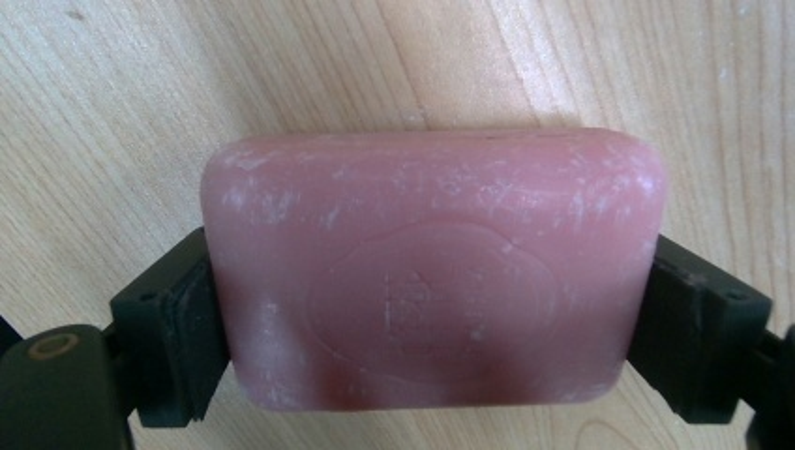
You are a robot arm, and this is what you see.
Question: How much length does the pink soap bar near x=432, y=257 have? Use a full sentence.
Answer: A ruler laid along the pink soap bar near x=432, y=257 would read about 72 millimetres.

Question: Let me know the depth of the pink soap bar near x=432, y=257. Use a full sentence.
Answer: The depth at the pink soap bar near x=432, y=257 is 63 millimetres.

